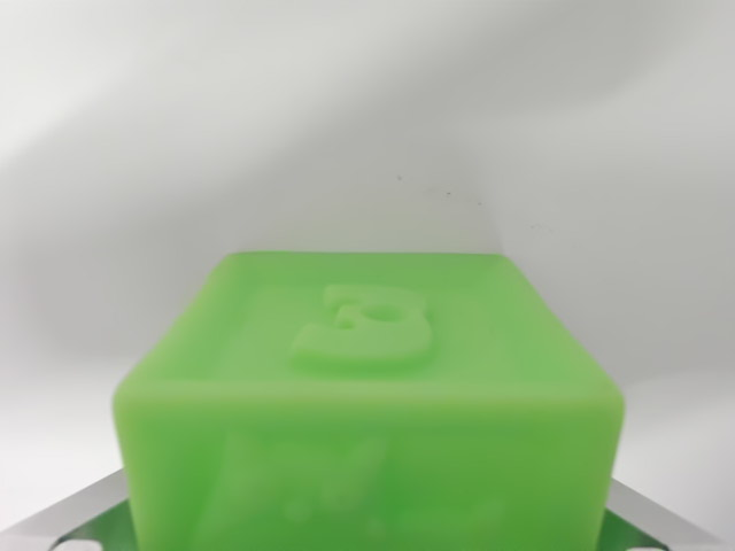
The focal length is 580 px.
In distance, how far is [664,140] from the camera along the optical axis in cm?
10.3

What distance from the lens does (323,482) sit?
72 mm

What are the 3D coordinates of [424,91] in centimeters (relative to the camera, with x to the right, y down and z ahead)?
(0.8, -3.2, 10.1)

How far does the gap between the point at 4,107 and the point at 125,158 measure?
2.2cm

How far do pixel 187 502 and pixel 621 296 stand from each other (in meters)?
0.08

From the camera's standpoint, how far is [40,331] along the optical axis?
0.12 m

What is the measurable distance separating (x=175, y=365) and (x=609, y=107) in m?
0.08

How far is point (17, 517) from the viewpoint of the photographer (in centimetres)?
13.0

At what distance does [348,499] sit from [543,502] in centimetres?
2.5

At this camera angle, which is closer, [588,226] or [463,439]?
[463,439]

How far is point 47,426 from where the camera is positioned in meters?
0.12

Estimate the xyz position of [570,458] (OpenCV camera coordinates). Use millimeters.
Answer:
(24, 23, 73)

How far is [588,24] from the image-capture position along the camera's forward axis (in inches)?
3.82

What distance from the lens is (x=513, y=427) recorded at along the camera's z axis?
0.232 ft

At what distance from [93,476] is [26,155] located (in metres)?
0.07

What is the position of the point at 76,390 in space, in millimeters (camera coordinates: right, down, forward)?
(-62, 23, 120)

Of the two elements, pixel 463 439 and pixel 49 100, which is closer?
pixel 463 439

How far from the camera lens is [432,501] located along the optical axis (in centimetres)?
7.4

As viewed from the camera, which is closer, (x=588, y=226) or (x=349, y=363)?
(x=349, y=363)

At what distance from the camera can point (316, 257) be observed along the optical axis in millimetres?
108

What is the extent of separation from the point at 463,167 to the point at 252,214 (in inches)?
1.56
